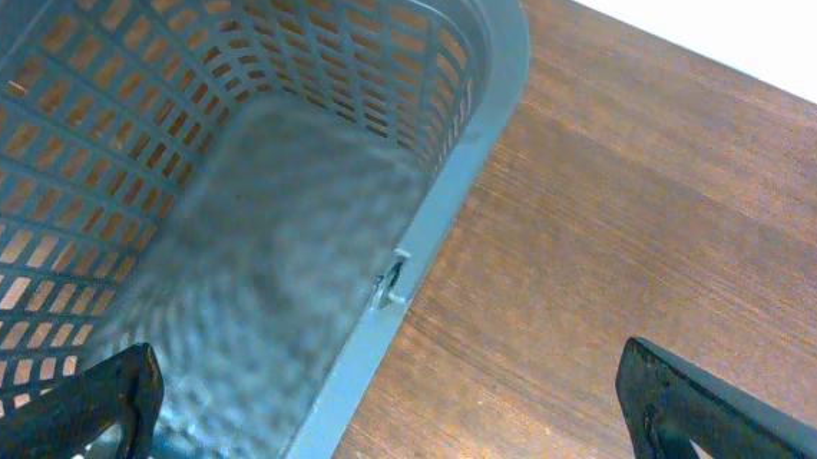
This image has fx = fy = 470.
> How far does the grey basket located at (131, 230) sit to either side of the jaws in millimeters? No need to be exact. Format: JSON Positive means right.
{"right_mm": -249}
> Given the gripper's current pointing direction, how far ahead of the fingertips is the grey basket located at (131, 230) in millimeters? No need to be exact. Format: JSON
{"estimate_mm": 311}
